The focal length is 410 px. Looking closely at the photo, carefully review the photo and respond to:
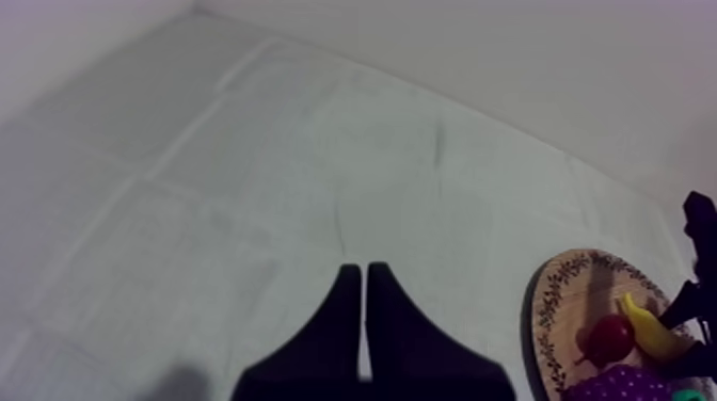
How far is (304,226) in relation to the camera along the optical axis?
38.3 cm

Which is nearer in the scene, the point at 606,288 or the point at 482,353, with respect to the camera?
the point at 482,353

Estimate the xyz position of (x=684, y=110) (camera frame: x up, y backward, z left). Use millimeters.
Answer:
(166, -550, -580)

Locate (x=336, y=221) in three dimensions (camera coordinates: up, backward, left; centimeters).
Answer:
(-1.7, -39.8, 2.1)

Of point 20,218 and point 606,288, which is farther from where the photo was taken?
point 606,288

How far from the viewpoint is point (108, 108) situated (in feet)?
1.409

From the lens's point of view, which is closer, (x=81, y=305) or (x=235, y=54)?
(x=81, y=305)

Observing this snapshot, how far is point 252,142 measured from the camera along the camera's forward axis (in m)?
0.450

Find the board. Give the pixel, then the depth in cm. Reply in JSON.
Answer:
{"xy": [563, 310], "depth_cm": 37.9}

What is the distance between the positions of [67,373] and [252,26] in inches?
24.12

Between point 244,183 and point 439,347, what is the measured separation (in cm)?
35.7

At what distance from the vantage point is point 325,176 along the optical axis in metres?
0.440

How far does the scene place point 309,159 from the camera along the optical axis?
45.4cm

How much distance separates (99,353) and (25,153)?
26.5cm

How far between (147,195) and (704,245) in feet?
1.895

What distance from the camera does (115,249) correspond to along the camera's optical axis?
0.310 metres

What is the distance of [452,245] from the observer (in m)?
0.415

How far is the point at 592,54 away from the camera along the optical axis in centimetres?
54.8
